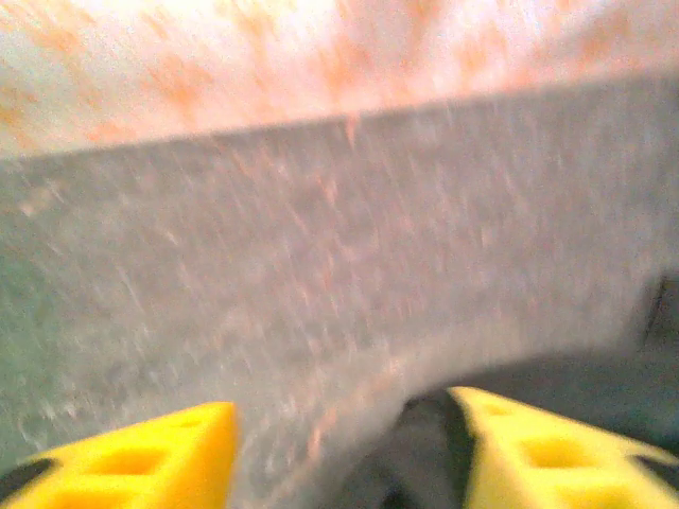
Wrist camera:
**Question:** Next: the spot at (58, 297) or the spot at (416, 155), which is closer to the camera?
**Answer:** It looks like the spot at (58, 297) is nearer.

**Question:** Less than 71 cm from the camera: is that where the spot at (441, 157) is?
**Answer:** Yes

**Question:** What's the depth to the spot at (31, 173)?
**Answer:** It's 34.5 cm away.

